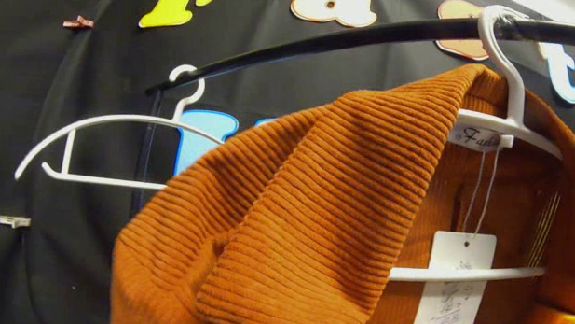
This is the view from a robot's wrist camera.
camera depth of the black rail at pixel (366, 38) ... 19.9 cm
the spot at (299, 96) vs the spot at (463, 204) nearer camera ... the spot at (463, 204)
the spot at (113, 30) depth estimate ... 78.1 cm
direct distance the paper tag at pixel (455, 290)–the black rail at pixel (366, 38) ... 20.2 cm
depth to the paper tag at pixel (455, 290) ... 13.6 cm
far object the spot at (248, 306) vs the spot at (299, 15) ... the spot at (299, 15)
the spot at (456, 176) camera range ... 14.4 cm
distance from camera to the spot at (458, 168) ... 14.2 cm
